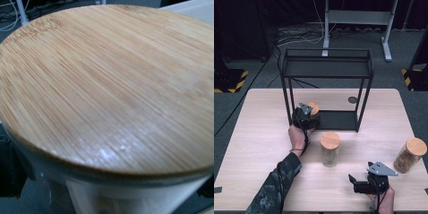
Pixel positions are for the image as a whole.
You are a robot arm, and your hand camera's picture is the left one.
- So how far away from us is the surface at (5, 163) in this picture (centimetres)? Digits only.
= 7
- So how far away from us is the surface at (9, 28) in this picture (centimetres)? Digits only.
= 161
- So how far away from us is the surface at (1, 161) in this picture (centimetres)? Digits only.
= 7
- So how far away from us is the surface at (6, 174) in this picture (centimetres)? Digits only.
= 7
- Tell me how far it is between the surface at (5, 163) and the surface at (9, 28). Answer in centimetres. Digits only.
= 188
